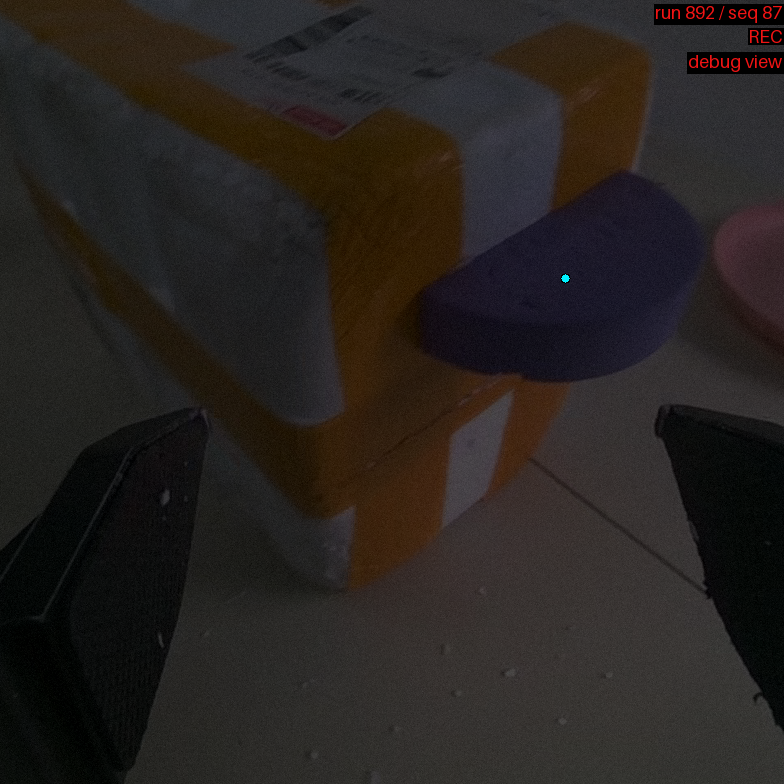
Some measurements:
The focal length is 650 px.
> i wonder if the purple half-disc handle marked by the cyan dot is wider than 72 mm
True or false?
False.
